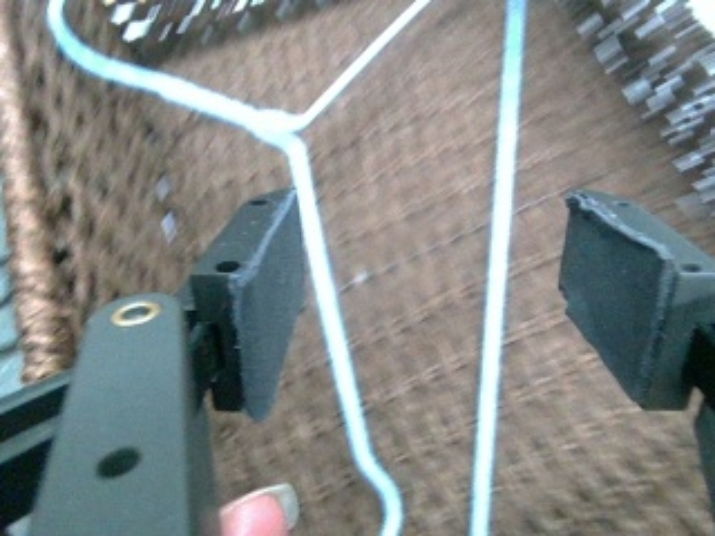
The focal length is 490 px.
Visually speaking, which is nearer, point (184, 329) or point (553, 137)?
point (184, 329)

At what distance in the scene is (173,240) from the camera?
0.765 feet

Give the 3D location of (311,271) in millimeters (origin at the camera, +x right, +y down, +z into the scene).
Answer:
(-21, 2, 229)

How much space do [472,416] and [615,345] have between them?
0.118 m

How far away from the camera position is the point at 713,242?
8.56 inches

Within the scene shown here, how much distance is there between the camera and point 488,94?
0.854 feet

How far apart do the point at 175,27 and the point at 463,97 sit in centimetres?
16.7

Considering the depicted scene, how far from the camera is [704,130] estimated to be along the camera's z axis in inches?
8.30

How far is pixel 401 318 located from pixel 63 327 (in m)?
0.136

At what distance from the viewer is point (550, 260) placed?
222 millimetres

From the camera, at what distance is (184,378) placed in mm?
65

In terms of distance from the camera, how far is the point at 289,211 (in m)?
0.104

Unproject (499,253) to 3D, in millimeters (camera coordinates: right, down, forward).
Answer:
(67, -7, 225)

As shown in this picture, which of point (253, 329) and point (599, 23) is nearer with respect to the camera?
point (253, 329)

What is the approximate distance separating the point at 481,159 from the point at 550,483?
0.506ft

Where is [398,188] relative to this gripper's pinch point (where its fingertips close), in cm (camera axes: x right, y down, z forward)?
(0.6, -3.5, 13.6)

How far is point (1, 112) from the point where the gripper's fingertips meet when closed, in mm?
110

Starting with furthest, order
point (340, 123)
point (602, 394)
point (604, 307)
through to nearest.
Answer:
1. point (340, 123)
2. point (602, 394)
3. point (604, 307)

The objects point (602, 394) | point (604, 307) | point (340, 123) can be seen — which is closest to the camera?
point (604, 307)

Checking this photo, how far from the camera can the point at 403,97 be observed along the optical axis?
264 mm

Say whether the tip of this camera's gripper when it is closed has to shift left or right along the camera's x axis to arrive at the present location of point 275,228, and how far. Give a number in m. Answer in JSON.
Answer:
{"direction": "left", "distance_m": 0.030}

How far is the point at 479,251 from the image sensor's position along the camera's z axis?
0.227 m

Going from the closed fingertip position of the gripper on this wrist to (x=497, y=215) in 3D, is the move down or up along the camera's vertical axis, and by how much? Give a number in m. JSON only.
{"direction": "up", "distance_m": 0.021}

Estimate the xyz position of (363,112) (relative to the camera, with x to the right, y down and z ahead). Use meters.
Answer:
(0.003, -0.084, 0.262)

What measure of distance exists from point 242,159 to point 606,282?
204 mm

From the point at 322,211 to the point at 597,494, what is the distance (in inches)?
6.78
